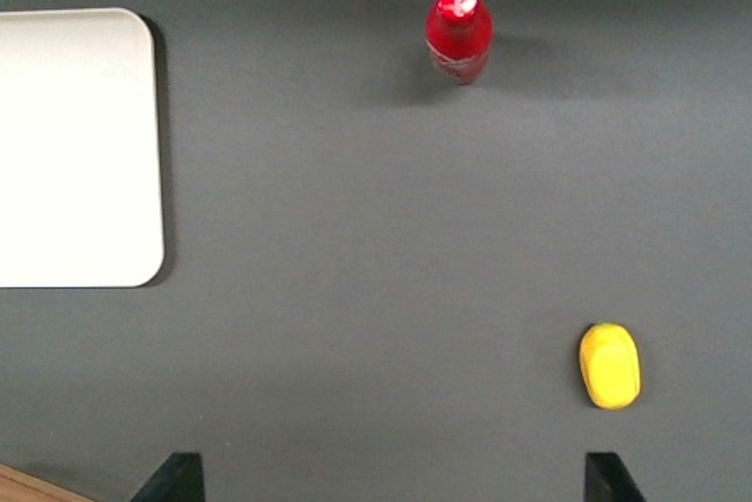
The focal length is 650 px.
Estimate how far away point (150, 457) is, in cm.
65.1
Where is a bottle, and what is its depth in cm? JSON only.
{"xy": [459, 19], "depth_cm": 42.7}
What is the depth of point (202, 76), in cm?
61.7
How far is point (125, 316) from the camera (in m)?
0.640
